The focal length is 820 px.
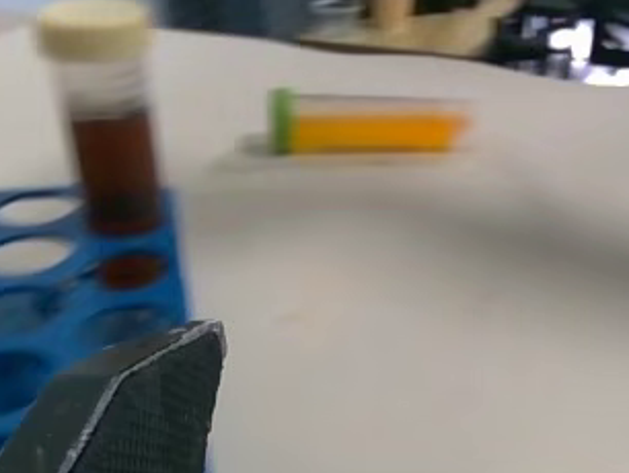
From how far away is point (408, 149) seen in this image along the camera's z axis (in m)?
0.470

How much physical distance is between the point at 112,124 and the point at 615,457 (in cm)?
19.6

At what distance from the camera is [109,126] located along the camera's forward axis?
0.277 m

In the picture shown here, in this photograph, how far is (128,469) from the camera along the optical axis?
2.95 inches

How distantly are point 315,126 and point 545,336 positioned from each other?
0.205m

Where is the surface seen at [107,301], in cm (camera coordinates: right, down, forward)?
(-6.2, 2.0, 25.9)

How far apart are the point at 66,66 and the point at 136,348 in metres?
0.199

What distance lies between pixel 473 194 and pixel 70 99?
217 millimetres

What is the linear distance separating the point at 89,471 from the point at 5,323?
0.661ft

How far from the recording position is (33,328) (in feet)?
0.840

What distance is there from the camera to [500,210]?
1.317 ft

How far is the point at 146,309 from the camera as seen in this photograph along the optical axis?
0.258 metres

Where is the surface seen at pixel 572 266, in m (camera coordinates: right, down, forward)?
(0.115, 0.013, 0.353)

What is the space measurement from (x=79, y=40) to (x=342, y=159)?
0.219m

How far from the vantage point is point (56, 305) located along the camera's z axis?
262mm

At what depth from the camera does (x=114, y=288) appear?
279mm

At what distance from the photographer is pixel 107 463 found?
72mm

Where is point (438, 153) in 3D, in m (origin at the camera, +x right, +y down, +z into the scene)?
(0.072, -0.048, 0.467)
